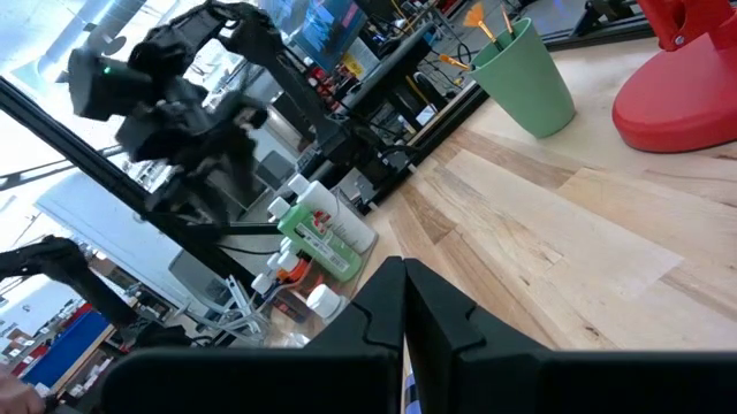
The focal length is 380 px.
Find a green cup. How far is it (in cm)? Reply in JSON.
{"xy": [515, 74], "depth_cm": 41.0}
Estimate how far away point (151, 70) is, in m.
0.443
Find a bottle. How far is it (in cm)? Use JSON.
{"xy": [320, 201], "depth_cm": 60.0}
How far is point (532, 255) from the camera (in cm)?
33.8
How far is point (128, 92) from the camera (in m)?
0.406
